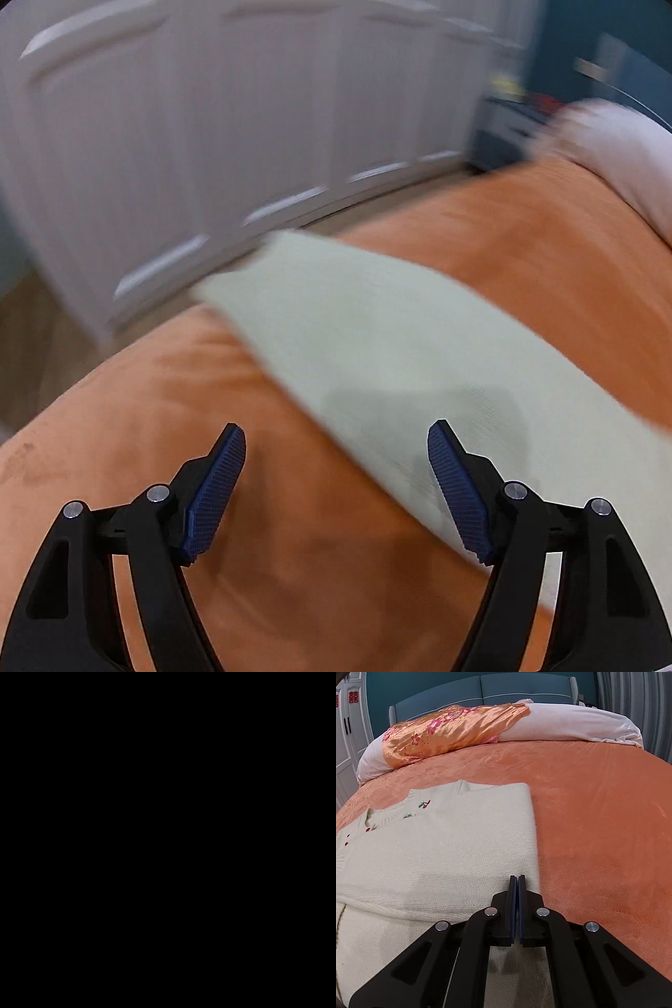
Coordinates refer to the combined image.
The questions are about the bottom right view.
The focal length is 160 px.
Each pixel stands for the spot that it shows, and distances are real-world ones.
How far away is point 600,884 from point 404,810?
0.30 meters

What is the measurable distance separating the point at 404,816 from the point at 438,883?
0.16m

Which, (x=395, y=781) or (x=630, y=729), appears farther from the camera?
(x=630, y=729)

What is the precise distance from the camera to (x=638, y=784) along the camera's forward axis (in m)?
0.23

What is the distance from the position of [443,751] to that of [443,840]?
24.42 inches

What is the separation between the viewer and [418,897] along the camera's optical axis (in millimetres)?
116

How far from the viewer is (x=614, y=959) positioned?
42mm

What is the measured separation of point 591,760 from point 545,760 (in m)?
0.12

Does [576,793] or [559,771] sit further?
[559,771]

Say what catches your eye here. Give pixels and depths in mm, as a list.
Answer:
- pale rolled quilt (583, 724): 496 mm
- orange bedspread (609, 816): 169 mm
- orange bed cover (622, 840): 139 mm
- floral satin cushion (446, 731): 521 mm
- cream cardigan (436, 853): 146 mm

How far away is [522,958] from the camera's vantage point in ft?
0.27

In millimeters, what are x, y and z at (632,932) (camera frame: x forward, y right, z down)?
(74, 92, 69)

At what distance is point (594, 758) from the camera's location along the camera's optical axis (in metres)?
0.34

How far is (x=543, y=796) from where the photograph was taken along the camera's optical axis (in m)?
0.22

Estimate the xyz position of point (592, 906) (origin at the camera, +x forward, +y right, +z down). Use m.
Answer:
(0.099, 0.065, 0.050)

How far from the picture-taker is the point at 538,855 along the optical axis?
0.472 ft

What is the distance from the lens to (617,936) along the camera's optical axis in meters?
0.08

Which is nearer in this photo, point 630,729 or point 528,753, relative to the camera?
point 528,753
